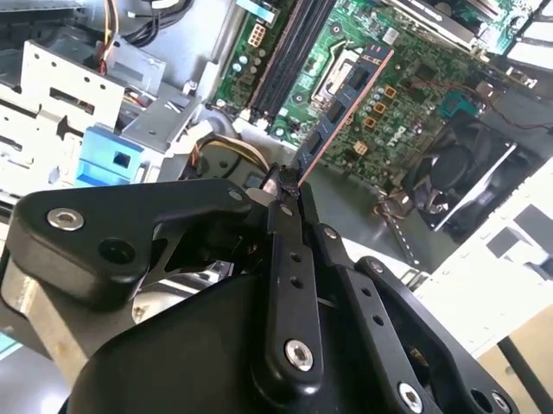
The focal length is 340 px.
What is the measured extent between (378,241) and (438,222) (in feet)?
0.185

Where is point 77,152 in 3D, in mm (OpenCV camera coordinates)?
(-144, -39, 246)

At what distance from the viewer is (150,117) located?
0.284 meters

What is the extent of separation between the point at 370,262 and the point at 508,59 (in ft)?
1.136

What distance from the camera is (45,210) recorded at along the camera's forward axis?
6.9 centimetres

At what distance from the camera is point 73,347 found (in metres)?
0.060

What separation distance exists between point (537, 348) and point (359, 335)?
2565 millimetres

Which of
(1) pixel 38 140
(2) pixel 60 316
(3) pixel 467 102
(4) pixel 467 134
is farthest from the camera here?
(3) pixel 467 102

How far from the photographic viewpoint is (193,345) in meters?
0.063

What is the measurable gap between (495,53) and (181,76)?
33.0 centimetres

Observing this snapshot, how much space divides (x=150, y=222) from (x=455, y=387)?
8.0 centimetres

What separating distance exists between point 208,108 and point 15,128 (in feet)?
0.595

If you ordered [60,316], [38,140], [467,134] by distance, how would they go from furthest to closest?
[467,134] → [38,140] → [60,316]

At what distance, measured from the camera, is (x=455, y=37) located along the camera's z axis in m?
0.275

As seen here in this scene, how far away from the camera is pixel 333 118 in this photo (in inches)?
6.05

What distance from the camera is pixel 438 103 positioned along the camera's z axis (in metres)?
0.373

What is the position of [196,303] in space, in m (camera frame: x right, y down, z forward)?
(-0.017, 0.021, 0.072)

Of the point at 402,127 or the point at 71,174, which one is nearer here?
the point at 71,174

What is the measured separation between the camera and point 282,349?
0.062 m

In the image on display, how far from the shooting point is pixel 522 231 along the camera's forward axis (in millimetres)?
463

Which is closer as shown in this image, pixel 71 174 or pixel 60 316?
pixel 60 316

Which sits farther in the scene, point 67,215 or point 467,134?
point 467,134

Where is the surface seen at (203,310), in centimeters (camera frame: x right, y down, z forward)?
(-1.5, 2.2, 7.1)
